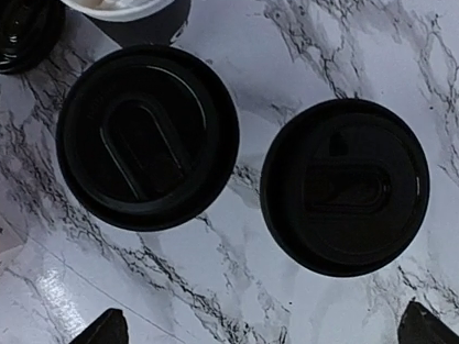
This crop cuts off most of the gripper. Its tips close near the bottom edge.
**Question:** How much lateral travel brings the tool tip in line with the lidless white cup at (155, 21) (inches)? Format: JSON Use signs: + is right.
**Answer:** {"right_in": -2.4}

**Question:** how far ahead along the gripper direction is the lidless white cup at (155, 21)
I need it in inches. Format: JSON
**Answer:** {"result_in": 6.2}

**Question:** lateral offset of the black lid at (343, 185) from the end effector's fingertips. I need it in inches. Format: JSON Use signs: + is right.
**Answer:** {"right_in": 1.5}

